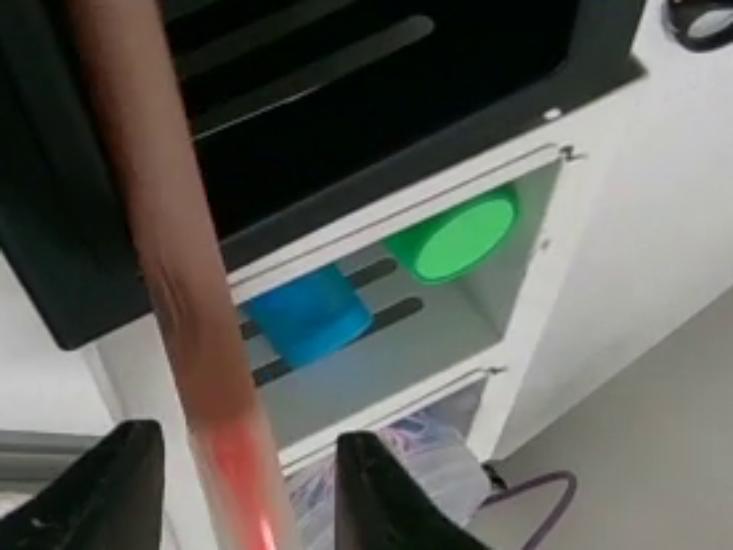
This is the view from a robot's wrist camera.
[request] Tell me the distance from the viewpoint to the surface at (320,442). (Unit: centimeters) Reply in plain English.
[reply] That's 24.5 cm.
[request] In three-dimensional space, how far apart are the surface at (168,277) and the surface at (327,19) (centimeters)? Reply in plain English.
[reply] About 5.7 cm.
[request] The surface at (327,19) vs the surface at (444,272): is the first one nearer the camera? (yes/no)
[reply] yes
